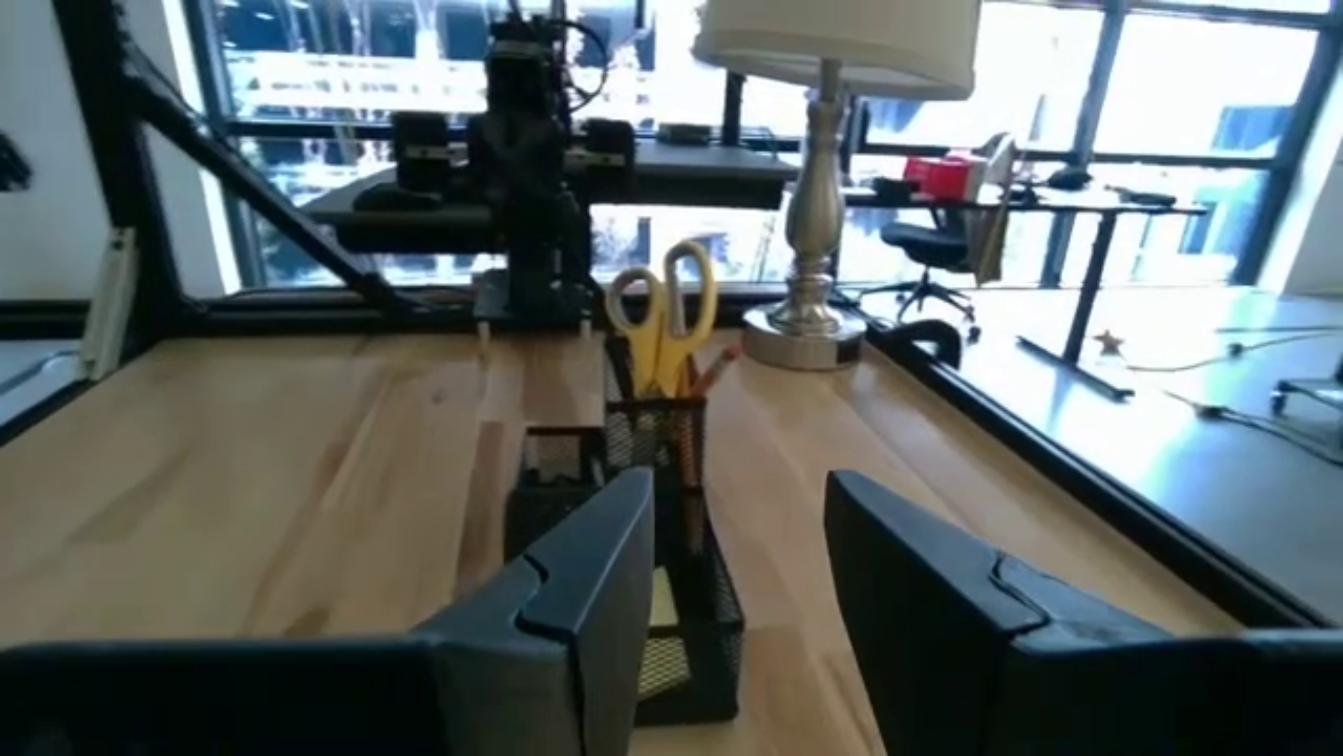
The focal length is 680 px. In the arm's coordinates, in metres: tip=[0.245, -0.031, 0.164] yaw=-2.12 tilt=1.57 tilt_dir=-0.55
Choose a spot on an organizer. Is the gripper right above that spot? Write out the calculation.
Organizer: at (716, 628)
Spot straight below the gripper: below the image
Offset right in the image ≈ 0.008 m
Offset up in the image ≈ 0.121 m
Image right, in the arm's axes = (cos(yaw), sin(yaw)) = (cos(-2.12), sin(-2.12)) = (-0.522, -0.853)
Image up, in the arm's axes = (-sin(yaw), cos(yaw)) = (0.853, -0.522)
Move = offset right · image right + offset up · image up = 0.008 · (-0.522, -0.853) + 0.121 · (0.853, -0.522) = (0.099, -0.070) m
Goal = tip + move = (0.245, -0.031) + (0.099, -0.070) = (0.344, -0.101) m
Distance to move = √(0.099² + (-0.070)²) = 0.121 m
Lined up (within 0.02 m)? 0.121 ≥ 0.02, so no
